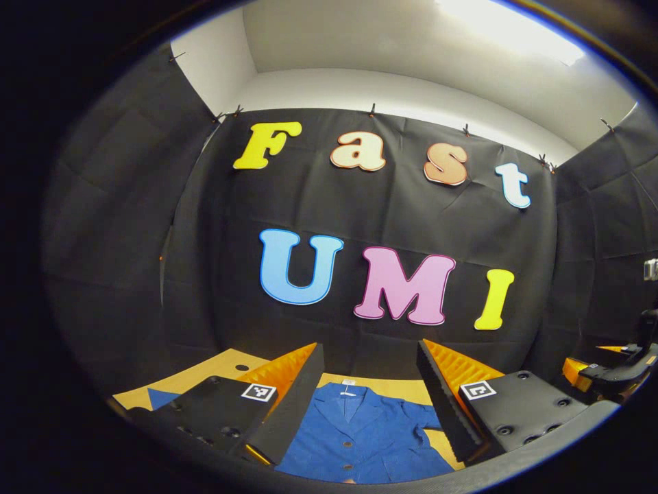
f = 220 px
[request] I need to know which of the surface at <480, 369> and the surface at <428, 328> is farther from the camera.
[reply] the surface at <428, 328>
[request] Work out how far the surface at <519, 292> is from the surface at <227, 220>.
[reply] 1361 millimeters
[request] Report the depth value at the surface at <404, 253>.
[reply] 794 millimeters
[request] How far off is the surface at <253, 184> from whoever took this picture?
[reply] 892 millimeters
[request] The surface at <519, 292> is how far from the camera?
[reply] 693 millimeters
